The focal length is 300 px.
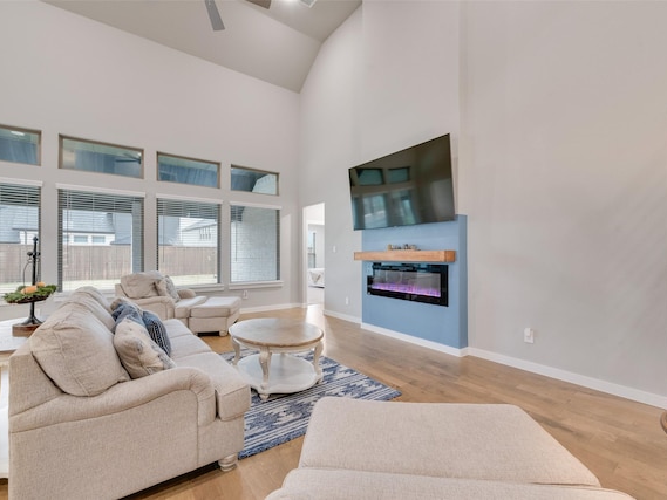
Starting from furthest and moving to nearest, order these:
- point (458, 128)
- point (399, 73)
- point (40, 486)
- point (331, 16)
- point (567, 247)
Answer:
point (331, 16)
point (399, 73)
point (458, 128)
point (567, 247)
point (40, 486)

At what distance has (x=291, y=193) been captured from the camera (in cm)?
669

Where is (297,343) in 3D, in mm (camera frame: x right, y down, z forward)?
(-296, 752, 2439)

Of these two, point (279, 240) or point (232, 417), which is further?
point (279, 240)

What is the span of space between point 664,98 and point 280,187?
219 inches

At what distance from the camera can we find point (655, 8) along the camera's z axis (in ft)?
7.94

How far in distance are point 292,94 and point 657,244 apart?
6450mm

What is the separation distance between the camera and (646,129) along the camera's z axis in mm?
2487

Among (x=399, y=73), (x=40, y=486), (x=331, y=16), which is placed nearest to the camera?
(x=40, y=486)

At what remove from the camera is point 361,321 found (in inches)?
198

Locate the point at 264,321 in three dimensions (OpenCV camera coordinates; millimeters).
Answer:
(-725, 744, 3156)

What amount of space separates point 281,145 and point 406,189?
357 centimetres

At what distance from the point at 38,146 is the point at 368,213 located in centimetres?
485

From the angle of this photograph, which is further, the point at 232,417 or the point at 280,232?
the point at 280,232

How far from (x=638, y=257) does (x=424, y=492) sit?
2853 mm

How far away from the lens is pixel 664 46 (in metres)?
2.40

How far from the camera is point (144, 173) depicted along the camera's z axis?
197 inches

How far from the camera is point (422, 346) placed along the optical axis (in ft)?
13.0

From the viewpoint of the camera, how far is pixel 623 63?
2586 mm

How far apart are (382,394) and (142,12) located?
20.9 ft

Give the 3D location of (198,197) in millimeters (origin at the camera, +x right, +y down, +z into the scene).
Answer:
(-2470, -965, 5507)

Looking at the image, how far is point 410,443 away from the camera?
1137 millimetres

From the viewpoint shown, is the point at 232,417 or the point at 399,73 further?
the point at 399,73
